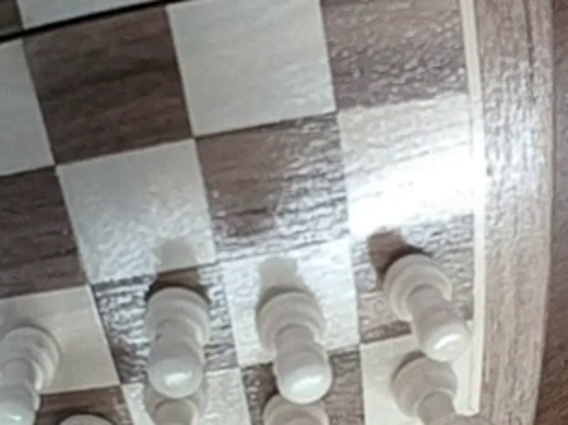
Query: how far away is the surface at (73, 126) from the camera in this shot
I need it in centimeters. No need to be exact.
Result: 12
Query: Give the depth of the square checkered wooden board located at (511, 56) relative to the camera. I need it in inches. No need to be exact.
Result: 5
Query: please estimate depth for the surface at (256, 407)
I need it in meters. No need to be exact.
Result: 0.16
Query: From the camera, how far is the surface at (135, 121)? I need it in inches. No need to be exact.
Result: 5
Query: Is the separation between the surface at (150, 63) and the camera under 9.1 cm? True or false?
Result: false
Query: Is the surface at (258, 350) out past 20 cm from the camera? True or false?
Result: false
